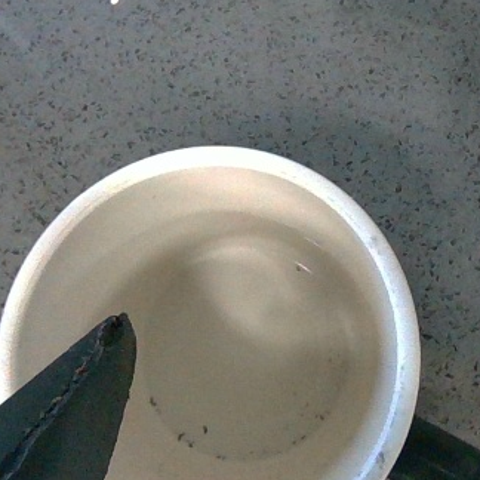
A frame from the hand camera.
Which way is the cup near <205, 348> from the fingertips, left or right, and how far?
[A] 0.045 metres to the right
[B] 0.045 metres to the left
[B] 0.045 metres to the left
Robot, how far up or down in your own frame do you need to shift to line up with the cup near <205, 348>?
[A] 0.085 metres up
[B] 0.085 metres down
[B] 0.085 metres down
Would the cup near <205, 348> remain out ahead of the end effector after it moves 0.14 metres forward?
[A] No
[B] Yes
[A] No
